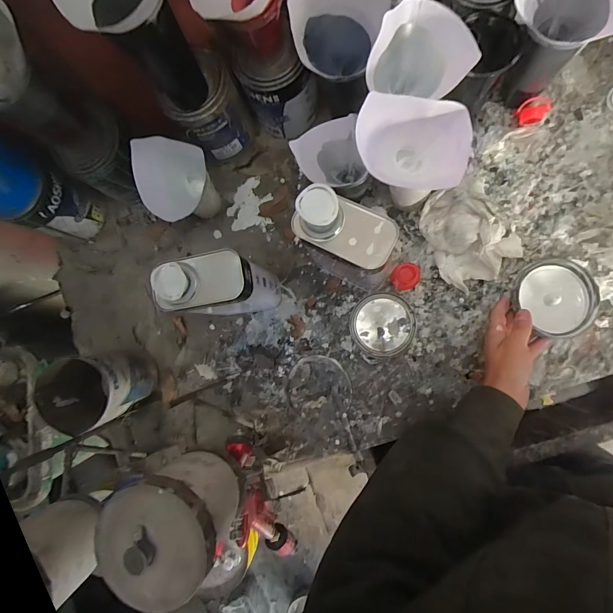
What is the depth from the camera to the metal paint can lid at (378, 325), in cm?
54.8
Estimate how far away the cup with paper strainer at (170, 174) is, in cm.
56.7
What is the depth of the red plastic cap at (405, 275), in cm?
54.3
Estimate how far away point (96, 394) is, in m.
0.50
